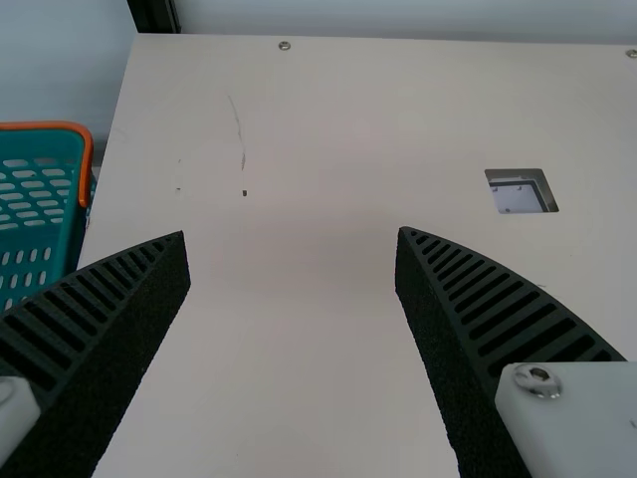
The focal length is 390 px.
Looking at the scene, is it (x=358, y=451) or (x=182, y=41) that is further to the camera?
(x=182, y=41)

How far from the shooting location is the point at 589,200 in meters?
0.37

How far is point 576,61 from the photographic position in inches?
18.23

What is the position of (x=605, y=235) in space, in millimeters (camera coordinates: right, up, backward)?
(261, -3, -350)

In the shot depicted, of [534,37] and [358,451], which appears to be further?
[534,37]

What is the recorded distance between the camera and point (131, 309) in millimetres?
98

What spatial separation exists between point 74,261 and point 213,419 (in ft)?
0.61

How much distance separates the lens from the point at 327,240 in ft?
1.06

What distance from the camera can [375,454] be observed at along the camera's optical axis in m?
0.25

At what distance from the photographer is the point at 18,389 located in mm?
67

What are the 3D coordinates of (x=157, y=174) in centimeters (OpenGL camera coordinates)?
(-14.1, 5.1, -33.9)

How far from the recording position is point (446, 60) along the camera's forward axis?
1.452 feet

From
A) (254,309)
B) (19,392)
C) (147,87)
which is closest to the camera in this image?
(19,392)

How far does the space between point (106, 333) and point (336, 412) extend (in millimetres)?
213

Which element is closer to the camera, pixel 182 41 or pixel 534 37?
pixel 182 41

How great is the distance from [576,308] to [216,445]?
0.29m

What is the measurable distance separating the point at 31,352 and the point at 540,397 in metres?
0.10

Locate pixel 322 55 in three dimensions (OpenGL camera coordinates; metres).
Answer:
(0.005, 0.196, -0.427)

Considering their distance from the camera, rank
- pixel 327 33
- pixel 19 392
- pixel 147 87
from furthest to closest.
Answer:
pixel 327 33 > pixel 147 87 > pixel 19 392

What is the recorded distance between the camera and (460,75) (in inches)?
17.01

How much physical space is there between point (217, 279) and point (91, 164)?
0.610 ft

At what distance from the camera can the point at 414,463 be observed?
0.833ft

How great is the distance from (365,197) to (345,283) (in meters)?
0.08
